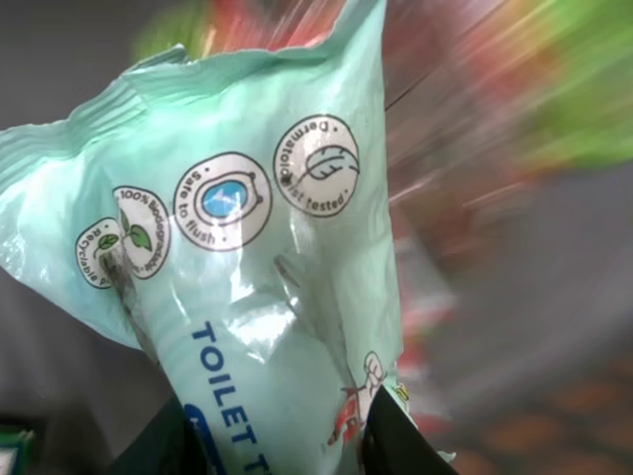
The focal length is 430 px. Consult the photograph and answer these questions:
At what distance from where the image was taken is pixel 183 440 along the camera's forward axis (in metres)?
0.068

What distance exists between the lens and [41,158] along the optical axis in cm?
11.8

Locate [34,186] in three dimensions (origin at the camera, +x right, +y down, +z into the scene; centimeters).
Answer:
(-8.1, -1.5, 11.6)

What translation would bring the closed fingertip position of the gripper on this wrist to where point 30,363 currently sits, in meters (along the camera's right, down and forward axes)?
(-0.094, 0.011, 0.049)

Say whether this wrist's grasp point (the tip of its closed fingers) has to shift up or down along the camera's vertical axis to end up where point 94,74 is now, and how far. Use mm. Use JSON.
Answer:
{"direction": "up", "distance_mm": 92}

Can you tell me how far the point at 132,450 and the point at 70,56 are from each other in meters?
0.138

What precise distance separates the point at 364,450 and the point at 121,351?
0.112 metres

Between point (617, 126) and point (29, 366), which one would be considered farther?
point (617, 126)

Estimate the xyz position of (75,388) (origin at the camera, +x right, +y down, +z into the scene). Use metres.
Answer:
(-0.089, 0.056, 0.150)

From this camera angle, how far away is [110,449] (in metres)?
0.156

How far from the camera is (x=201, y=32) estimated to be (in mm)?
157

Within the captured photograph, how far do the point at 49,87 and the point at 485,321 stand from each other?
0.210 metres

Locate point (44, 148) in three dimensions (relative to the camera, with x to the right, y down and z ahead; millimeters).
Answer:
(-79, -26, 117)

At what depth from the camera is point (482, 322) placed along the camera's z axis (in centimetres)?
21.2

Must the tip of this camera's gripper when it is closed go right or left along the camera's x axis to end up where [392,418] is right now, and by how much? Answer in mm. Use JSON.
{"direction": "right", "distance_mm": 20}

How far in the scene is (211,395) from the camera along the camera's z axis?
0.067 metres

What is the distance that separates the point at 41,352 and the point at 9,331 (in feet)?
0.042

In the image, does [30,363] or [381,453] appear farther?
[30,363]

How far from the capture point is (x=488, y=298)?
212mm

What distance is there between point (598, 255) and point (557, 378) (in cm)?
6.6

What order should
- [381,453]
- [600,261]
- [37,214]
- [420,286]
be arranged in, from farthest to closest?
[600,261], [420,286], [37,214], [381,453]

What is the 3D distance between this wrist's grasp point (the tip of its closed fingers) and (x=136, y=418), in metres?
0.095

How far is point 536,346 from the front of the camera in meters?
0.222

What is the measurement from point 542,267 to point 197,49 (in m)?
0.189

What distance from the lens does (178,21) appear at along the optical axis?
0.154 m

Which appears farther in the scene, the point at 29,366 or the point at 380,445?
the point at 29,366

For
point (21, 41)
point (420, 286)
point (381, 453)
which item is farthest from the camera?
point (420, 286)
